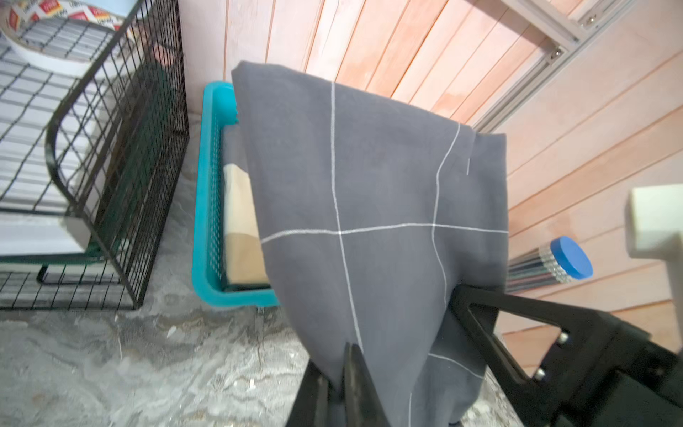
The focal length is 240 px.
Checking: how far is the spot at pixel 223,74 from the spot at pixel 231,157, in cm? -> I get 20.0 cm.
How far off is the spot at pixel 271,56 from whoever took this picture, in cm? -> Roughly 44.6 cm.
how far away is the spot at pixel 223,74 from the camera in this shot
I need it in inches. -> The spot at pixel 223,74 sits about 18.1 in away.
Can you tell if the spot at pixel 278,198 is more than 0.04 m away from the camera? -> yes
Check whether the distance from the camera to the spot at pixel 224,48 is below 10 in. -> no
